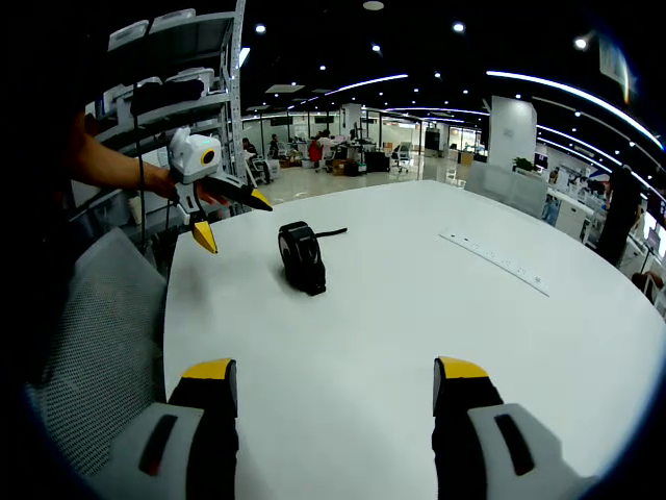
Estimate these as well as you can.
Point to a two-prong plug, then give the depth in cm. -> No two-prong plug in this image.
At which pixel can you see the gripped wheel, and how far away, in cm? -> Gripped wheel not found.
